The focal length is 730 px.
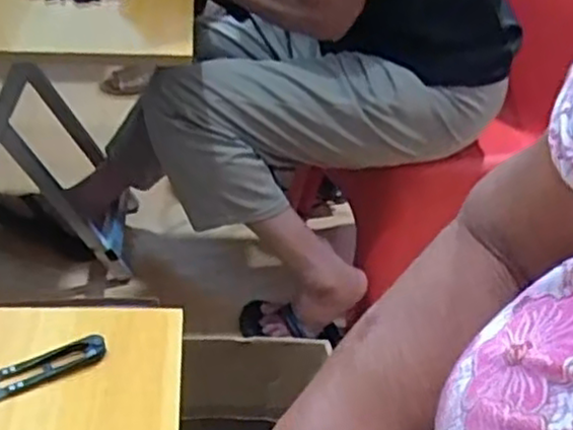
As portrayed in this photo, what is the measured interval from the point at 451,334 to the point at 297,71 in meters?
0.685

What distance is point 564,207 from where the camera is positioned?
31.0 centimetres

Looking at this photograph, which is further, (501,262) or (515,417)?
(501,262)

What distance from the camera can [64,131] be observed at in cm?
129.5

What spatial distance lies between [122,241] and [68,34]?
0.360 m

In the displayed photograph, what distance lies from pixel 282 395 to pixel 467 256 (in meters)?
0.581

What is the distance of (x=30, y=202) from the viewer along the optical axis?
52.83 inches

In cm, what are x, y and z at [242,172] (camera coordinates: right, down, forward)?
(-6.1, -5.3, 100.5)

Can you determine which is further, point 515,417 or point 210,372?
point 210,372

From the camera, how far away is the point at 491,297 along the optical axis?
35.2 cm

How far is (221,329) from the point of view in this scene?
4.029 feet

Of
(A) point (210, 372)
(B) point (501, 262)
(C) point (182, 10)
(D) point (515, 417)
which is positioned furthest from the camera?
(C) point (182, 10)

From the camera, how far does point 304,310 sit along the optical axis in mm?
1131

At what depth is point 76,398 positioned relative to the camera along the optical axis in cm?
44.0

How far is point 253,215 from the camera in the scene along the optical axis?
41.11 inches

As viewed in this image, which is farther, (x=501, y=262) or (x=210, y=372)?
(x=210, y=372)

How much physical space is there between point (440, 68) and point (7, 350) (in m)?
0.723

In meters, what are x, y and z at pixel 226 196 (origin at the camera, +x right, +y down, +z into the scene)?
(-0.084, -0.023, 1.015)

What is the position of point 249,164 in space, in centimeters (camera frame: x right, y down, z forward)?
(-5.2, -6.4, 100.5)

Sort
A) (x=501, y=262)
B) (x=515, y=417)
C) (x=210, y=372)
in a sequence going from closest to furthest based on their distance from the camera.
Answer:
(x=515, y=417) < (x=501, y=262) < (x=210, y=372)

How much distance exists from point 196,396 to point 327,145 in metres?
0.383

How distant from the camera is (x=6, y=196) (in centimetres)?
132.7

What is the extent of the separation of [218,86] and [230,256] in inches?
19.31
